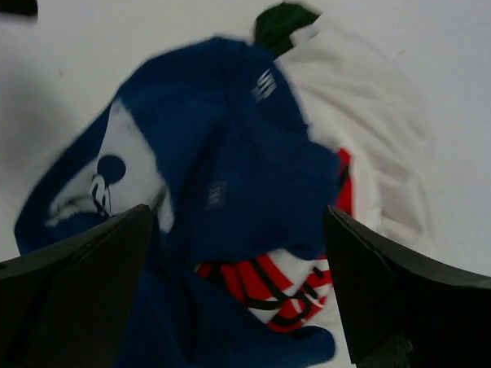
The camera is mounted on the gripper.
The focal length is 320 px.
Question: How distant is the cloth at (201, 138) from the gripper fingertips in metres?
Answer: 0.115 metres

